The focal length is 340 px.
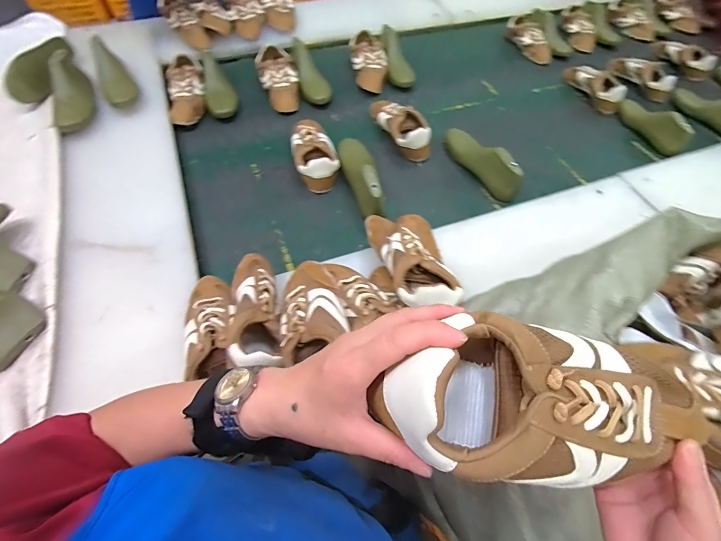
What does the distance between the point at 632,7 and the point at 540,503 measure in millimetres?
1864

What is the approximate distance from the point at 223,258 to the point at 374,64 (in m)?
0.759

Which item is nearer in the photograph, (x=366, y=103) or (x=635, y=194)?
(x=635, y=194)

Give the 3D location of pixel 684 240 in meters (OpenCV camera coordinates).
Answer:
(0.522, -0.048, 0.545)

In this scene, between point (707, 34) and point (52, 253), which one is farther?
point (707, 34)

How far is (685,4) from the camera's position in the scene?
1386mm

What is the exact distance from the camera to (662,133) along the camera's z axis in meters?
0.968

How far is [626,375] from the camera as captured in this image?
0.231m

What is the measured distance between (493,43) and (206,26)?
38.79 inches

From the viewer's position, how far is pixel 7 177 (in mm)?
730

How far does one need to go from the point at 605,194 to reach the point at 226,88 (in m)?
1.035

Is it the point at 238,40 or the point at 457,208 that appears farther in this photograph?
the point at 238,40

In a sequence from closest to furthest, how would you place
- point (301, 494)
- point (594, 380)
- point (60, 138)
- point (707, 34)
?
point (594, 380), point (301, 494), point (60, 138), point (707, 34)

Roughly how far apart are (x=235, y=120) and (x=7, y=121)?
0.500 metres

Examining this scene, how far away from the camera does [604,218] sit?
0.722 m

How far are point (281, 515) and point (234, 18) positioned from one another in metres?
1.338

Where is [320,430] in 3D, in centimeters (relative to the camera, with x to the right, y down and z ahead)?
(-2.4, 9.9, 20.9)

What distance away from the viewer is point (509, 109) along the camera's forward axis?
3.378 feet

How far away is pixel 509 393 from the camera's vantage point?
226 millimetres

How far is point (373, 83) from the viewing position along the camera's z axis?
3.352ft

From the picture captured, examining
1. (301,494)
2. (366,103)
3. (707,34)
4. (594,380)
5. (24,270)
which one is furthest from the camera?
(707,34)

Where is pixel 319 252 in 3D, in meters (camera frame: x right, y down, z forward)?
(-0.092, -0.039, 0.749)

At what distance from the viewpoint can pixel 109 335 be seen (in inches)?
22.88
